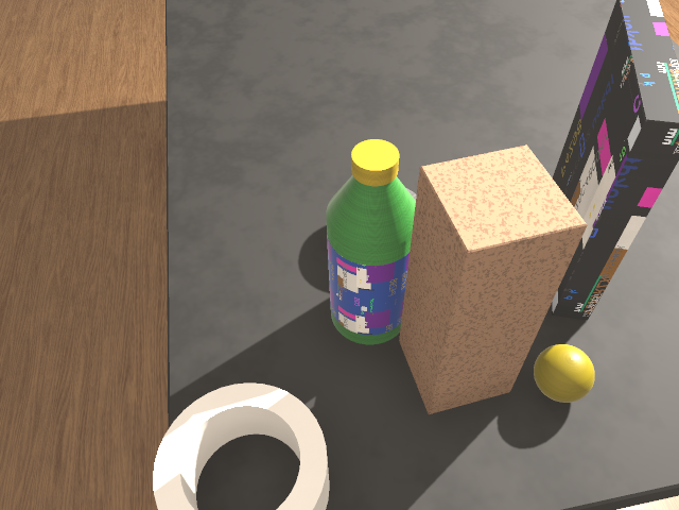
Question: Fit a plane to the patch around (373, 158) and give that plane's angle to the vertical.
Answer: 90 degrees.

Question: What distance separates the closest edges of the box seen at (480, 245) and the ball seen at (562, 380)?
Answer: 1.6 cm.

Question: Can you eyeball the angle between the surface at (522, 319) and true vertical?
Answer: 0 degrees.

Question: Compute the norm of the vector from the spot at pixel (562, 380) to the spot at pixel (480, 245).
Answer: 17.8 cm.

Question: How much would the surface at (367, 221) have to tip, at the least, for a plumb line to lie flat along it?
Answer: 30 degrees.

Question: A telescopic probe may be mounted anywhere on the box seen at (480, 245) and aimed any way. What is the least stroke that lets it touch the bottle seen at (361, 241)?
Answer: 0.5 cm.

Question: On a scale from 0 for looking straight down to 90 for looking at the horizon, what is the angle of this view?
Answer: 40 degrees.

